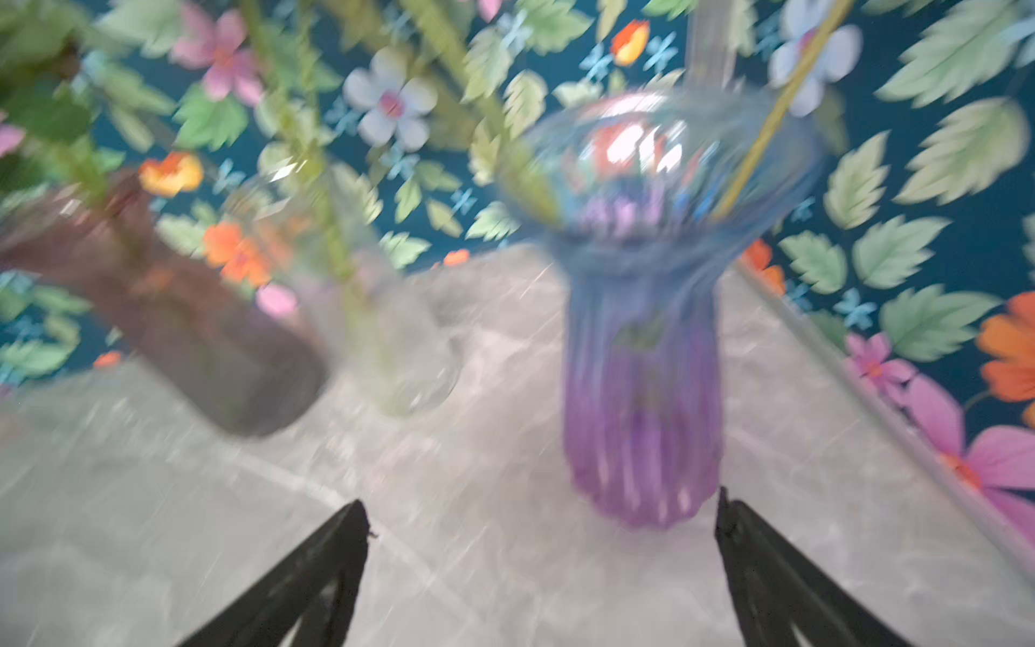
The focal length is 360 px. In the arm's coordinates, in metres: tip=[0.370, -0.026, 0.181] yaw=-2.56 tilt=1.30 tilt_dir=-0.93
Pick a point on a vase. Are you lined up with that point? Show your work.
Vase: at (242, 367)
Spot straight below the gripper: (600, 634)
Gap right in the picture ≈ -0.272 m
Gap up in the picture ≈ 0.161 m
Picture right, in the arm's axes = (cos(yaw), sin(yaw)) = (cos(-2.56), sin(-2.56)) = (-0.836, -0.549)
Picture up, in the arm's axes = (-sin(yaw), cos(yaw)) = (0.549, -0.836)
Move = gap right · picture right + gap up · picture up = -0.272 · (-0.836, -0.549) + 0.161 · (0.549, -0.836) = (0.316, 0.015) m
Target = tip + move = (0.370, -0.026) + (0.316, 0.015) = (0.686, -0.011) m
Distance to move = √(0.316² + 0.015²) = 0.316 m
Lined up (within 0.02 m)? 0.316 ≥ 0.02, so no
